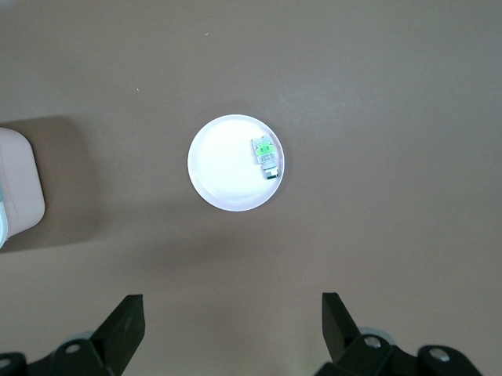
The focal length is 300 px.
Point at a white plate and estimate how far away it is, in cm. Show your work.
Position in the image: (225, 171)
Edges: (193, 184), (278, 141)
Size in pixels = √((278 - 193)² + (184 - 141)²) = 95 px
Real size ≈ 18.4 cm
Distance from the camera = focal length · real size / size in pixels = 300 · 18.4 / 95 = 58.1 cm
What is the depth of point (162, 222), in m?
0.614
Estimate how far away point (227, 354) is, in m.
0.651
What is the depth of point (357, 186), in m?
0.596
